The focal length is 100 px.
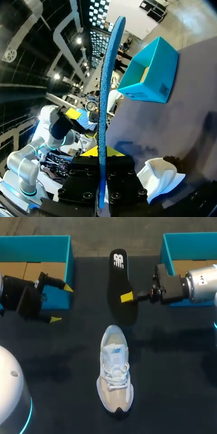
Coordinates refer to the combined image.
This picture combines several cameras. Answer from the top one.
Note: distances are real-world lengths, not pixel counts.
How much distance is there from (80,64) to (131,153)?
26.043 ft

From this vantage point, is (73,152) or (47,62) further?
(47,62)

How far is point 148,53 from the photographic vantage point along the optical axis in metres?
0.493

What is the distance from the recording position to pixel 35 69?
3.903m

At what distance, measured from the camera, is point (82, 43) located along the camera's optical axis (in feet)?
20.459

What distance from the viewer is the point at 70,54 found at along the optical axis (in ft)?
19.414

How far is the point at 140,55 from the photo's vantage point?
1.819ft

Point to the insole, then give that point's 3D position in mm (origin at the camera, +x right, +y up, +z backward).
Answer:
[103, 100], at (-4, 6, -73)

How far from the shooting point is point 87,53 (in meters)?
6.959

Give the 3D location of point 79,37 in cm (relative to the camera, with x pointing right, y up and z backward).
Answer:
(-207.6, 540.9, -552.1)

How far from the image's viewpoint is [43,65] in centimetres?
438.3

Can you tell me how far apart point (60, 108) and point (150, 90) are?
0.328 metres

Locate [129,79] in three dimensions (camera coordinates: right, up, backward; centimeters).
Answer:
(15.3, 21.2, -67.2)

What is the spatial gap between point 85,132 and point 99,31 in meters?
7.958

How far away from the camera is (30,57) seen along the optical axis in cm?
313.9

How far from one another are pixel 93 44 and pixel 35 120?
7508 mm

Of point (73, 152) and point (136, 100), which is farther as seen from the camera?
point (73, 152)

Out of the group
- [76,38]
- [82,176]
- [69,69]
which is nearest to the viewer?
[82,176]
